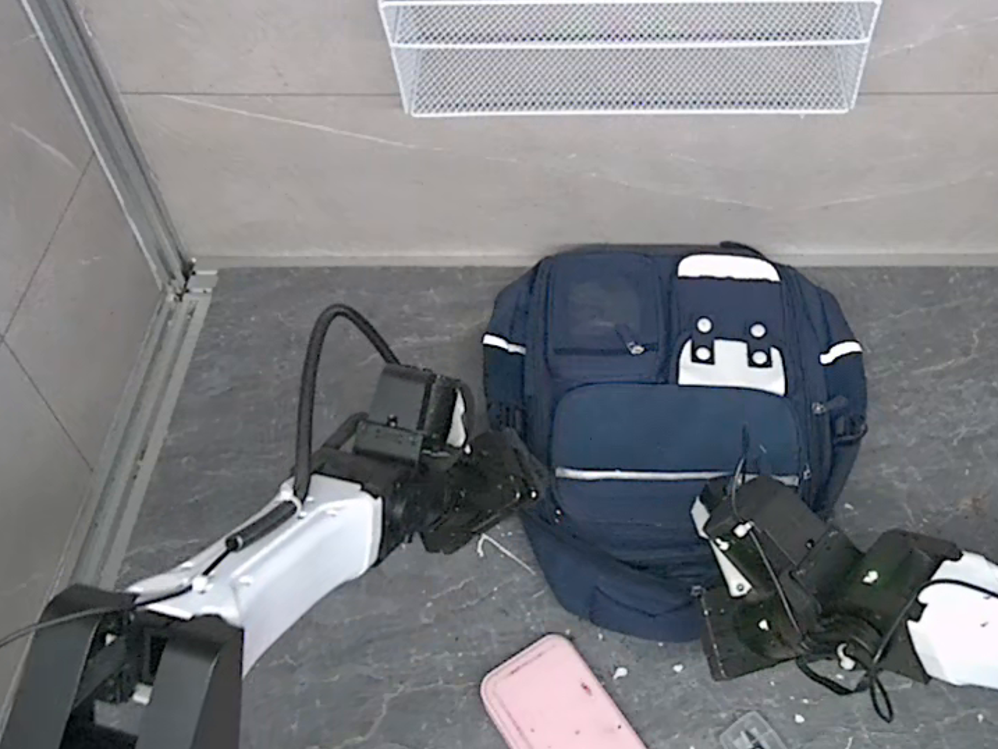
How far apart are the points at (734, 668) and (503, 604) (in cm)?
27.9
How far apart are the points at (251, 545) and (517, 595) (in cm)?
44.0
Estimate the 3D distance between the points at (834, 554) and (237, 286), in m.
0.84
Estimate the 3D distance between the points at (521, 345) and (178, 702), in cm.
65.0
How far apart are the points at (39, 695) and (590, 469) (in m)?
0.56
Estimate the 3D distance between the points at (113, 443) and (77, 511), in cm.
9.0
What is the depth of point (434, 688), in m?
0.90
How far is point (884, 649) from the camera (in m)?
0.60
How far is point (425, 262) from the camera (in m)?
1.24
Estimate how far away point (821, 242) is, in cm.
125.4
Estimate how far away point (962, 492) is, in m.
1.03
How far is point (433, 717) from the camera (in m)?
0.89
